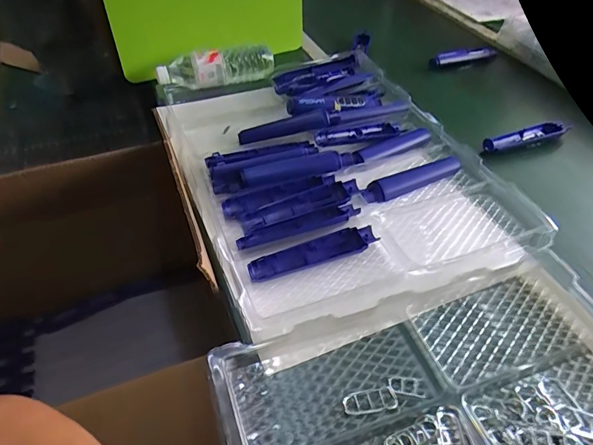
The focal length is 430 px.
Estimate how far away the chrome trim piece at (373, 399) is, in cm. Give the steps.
Opposite edges: (343, 406), (397, 396)
Real size ~ 5.3 cm
Size in pixels = sqrt((397 - 343)**2 + (406 - 396)**2) = 55 px
Depth = focal length * real size / size in pixels = 430 * 5.3 / 55 = 41.4 cm
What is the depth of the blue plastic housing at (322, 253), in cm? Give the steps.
Opposite edges: (249, 274), (373, 233)
Real size ~ 16.1 cm
Size in pixels = sqrt((373 - 249)**2 + (274 - 233)**2) = 131 px
Depth = focal length * real size / size in pixels = 430 * 16.1 / 131 = 52.8 cm
